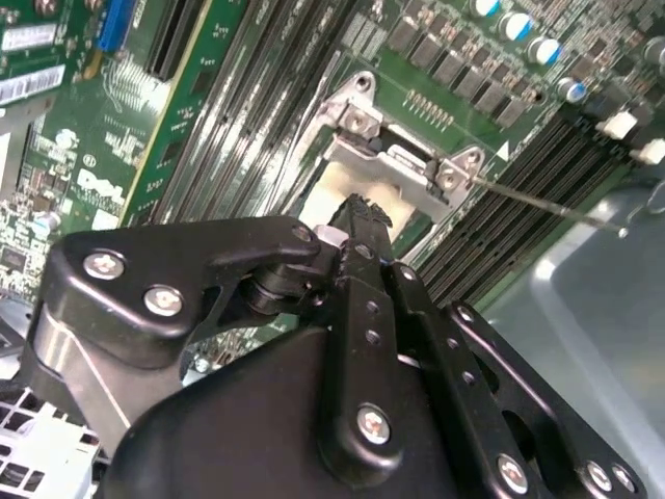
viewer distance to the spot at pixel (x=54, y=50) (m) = 0.118
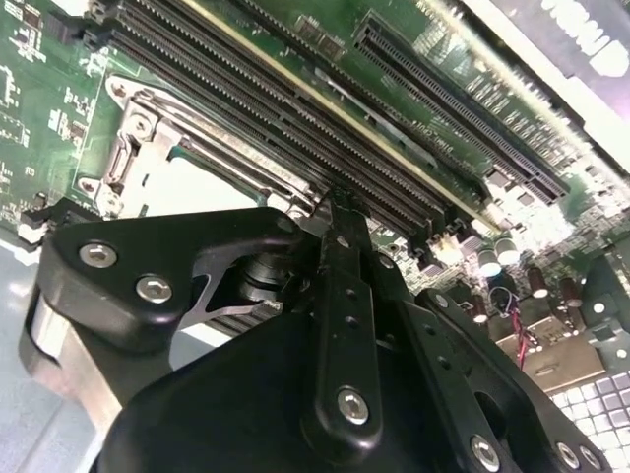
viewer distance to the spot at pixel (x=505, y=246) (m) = 0.157
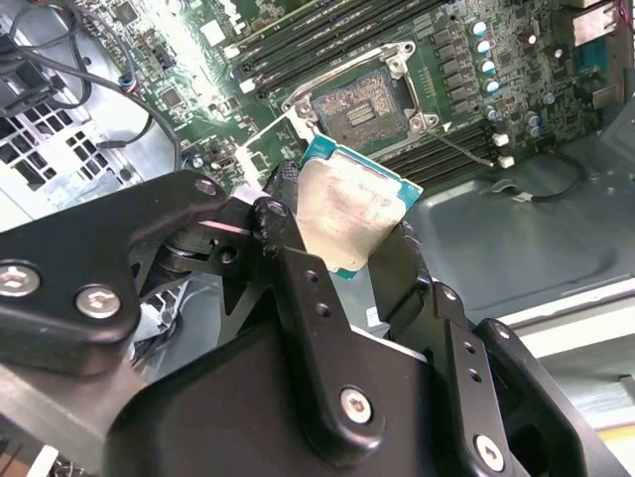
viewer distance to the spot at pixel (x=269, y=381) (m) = 0.066
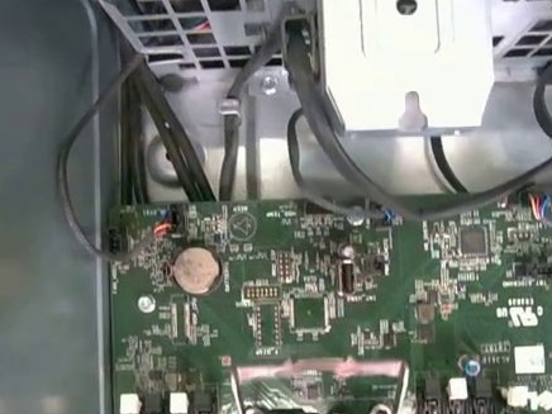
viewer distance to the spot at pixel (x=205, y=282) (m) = 0.216
